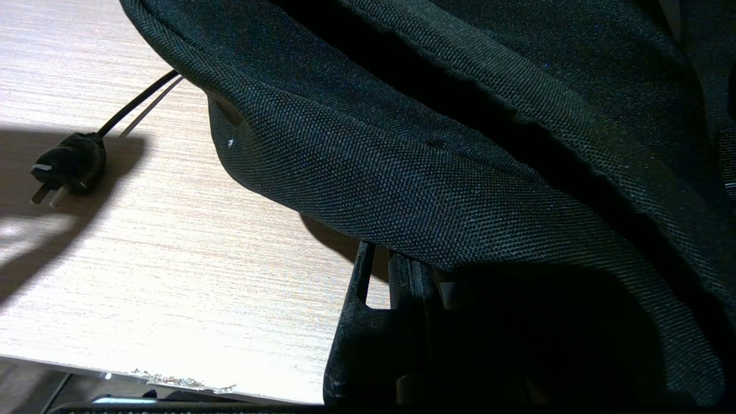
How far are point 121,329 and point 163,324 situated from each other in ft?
0.075

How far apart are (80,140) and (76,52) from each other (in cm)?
12.0

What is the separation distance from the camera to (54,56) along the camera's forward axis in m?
0.307

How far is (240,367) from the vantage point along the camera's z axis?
0.199 metres

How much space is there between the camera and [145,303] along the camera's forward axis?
8.40 inches

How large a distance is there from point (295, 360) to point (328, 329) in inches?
0.91

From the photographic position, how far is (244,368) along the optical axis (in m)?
0.199

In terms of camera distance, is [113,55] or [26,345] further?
[113,55]

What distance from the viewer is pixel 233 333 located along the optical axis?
0.679ft

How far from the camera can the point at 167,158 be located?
26.1 centimetres

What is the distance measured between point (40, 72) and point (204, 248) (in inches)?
8.60

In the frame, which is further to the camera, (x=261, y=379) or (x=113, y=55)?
(x=113, y=55)

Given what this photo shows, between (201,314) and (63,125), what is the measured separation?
0.615ft

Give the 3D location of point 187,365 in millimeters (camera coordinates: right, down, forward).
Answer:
(-96, 82, 199)

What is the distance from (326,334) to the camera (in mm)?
206

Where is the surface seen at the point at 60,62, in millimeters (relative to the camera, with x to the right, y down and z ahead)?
(-251, -122, 303)

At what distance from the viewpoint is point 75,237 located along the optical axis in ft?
0.758

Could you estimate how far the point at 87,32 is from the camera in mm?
322

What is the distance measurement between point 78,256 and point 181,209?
0.063 meters

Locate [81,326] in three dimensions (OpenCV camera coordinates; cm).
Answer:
(-15.9, 6.3, 20.7)
